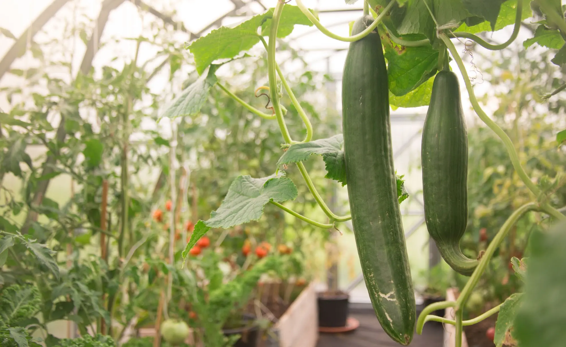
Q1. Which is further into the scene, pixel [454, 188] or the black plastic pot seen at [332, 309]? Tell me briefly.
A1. The black plastic pot seen at [332, 309] sits farther back.

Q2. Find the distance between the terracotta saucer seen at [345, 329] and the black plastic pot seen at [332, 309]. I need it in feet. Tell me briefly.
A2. Approximately 0.6 ft.

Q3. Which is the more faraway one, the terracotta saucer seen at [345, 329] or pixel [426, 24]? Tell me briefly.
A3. Probably the terracotta saucer seen at [345, 329].

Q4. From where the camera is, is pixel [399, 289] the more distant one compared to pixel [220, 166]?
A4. Nope

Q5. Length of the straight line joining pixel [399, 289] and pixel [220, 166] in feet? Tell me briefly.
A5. Estimated: 6.8 ft.

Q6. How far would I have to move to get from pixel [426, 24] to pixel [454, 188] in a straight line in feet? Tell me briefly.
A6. About 0.9 ft, straight-line.

